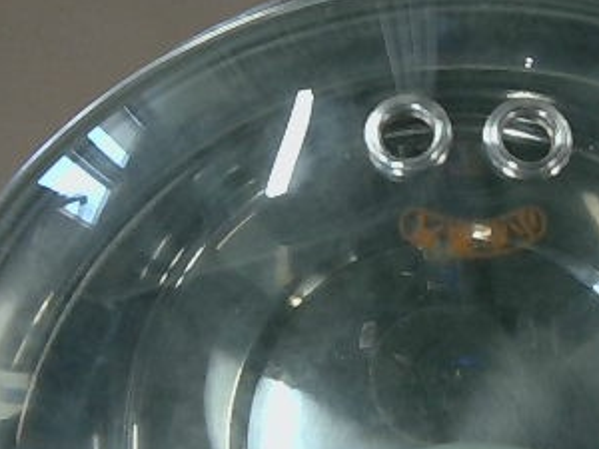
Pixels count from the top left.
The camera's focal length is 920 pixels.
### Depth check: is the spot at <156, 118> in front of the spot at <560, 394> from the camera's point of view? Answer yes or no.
yes

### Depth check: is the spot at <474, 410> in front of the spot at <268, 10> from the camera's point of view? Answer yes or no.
no

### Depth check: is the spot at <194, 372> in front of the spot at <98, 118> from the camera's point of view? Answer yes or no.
no

